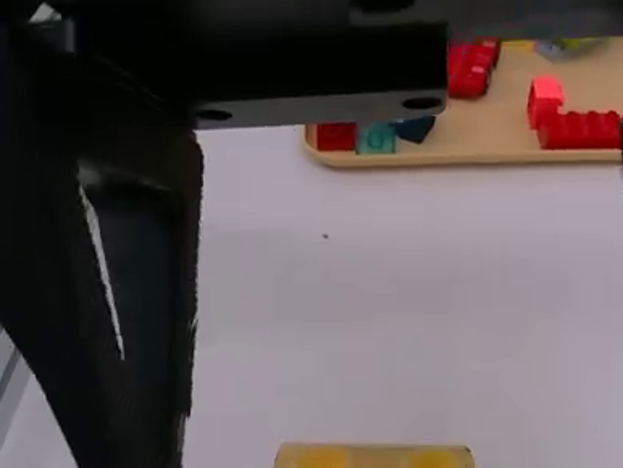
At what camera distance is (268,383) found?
377mm

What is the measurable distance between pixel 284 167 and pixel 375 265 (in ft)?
0.430

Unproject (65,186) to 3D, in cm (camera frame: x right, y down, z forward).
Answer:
(-3.0, -0.6, 8.2)

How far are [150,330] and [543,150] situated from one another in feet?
1.444

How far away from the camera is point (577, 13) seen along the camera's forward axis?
8.6cm

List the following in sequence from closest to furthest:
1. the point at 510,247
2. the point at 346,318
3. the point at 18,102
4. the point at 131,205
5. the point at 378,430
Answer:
the point at 18,102
the point at 131,205
the point at 378,430
the point at 346,318
the point at 510,247

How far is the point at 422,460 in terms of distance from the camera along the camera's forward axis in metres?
0.091

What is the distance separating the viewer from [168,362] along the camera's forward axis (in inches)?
4.31

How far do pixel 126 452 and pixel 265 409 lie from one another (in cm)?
28.4

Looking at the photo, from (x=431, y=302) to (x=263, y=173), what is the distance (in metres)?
0.185

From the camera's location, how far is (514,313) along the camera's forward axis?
0.394m

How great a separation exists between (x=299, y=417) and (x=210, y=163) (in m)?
0.249

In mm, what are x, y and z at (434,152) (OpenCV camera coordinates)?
(99, -64, 503)

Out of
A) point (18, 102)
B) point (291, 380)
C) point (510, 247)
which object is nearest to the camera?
point (18, 102)

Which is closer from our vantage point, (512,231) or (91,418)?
(91,418)

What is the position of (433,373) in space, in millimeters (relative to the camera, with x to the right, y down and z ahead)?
(73, 83, 369)

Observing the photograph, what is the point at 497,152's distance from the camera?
49.3 centimetres

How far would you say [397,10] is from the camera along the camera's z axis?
85 millimetres

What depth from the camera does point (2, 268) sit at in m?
0.080

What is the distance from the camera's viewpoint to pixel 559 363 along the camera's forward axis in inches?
14.32

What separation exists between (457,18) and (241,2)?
3.0 centimetres

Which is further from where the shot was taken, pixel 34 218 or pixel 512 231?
pixel 512 231
